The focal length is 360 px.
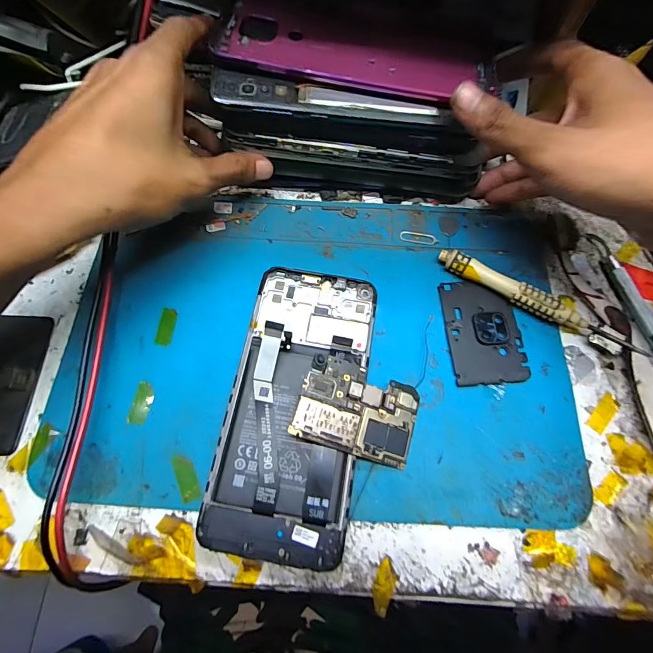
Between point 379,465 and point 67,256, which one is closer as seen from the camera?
point 379,465

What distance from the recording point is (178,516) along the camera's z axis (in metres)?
0.18

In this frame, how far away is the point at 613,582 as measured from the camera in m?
0.18

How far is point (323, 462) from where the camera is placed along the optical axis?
18.4cm

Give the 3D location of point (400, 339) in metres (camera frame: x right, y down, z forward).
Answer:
(0.046, 0.008, 0.221)

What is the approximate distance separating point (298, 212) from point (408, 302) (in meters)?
0.10

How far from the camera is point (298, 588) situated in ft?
0.57

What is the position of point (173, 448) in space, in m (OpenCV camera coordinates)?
(-0.083, 0.066, 0.194)

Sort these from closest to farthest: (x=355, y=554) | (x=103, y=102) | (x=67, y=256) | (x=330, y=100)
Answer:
(x=103, y=102), (x=355, y=554), (x=330, y=100), (x=67, y=256)

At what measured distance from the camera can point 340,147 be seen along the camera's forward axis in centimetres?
21.8

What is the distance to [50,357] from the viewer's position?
21.3 cm

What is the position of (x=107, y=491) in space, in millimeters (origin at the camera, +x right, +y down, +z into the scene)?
(-114, 86, 187)

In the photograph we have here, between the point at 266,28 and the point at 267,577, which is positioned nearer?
the point at 267,577

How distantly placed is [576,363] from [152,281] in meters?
0.27

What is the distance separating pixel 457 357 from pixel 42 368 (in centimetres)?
24.4

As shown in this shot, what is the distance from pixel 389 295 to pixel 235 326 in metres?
0.10

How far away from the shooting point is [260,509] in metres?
0.18

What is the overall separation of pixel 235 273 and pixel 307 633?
0.40 meters

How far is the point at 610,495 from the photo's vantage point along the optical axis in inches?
7.55

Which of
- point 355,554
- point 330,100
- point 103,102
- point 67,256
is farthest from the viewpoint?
point 67,256

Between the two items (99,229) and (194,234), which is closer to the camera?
(99,229)

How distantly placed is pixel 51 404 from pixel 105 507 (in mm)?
67

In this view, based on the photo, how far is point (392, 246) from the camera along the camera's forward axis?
0.24 m
